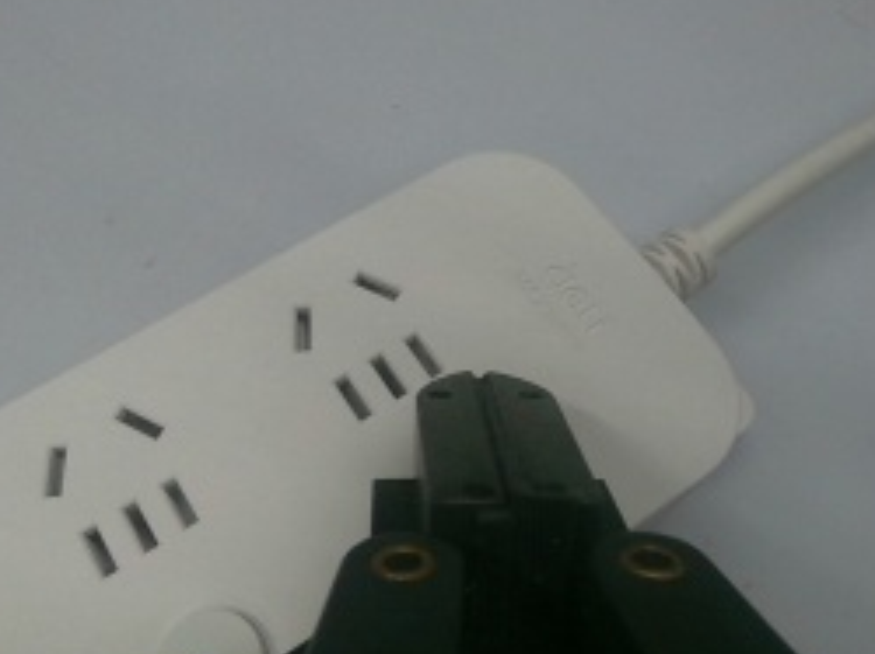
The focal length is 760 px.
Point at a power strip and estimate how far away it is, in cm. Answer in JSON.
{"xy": [110, 540], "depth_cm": 10.7}
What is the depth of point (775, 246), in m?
0.160
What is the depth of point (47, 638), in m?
0.102
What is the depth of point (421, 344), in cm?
11.8
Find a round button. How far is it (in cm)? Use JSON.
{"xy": [218, 641], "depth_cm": 10.1}
